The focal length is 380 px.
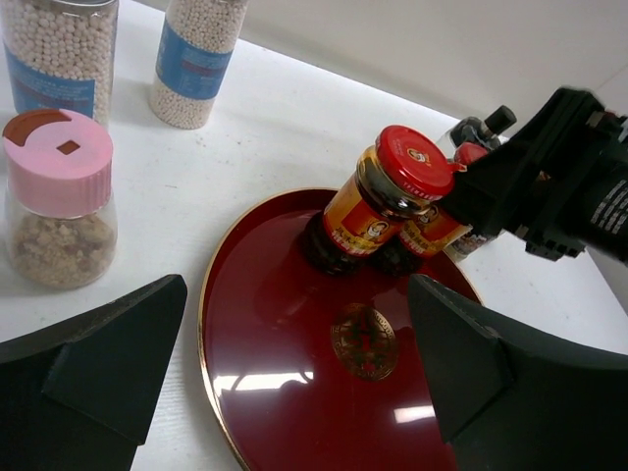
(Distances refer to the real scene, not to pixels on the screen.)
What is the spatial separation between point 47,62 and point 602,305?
737 millimetres

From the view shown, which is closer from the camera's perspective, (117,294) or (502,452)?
(502,452)

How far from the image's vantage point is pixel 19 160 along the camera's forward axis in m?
0.172

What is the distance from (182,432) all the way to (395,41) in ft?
1.958

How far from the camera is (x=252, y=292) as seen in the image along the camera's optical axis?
1.020 ft

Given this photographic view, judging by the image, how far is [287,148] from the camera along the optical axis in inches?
16.99

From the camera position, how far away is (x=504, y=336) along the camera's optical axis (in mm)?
84

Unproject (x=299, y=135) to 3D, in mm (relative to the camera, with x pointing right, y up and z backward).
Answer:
(-8, 125, -454)

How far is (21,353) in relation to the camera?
74 millimetres

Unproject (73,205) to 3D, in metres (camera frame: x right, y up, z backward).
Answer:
(-0.119, 0.018, -0.193)

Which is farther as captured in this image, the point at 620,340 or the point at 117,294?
the point at 620,340

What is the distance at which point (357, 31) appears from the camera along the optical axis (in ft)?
1.867

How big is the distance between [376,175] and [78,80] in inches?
7.89

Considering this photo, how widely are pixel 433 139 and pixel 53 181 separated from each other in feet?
1.820

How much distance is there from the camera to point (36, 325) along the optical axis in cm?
23.3

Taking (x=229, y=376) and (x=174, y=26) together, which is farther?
(x=174, y=26)

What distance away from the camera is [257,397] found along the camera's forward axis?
0.268 metres
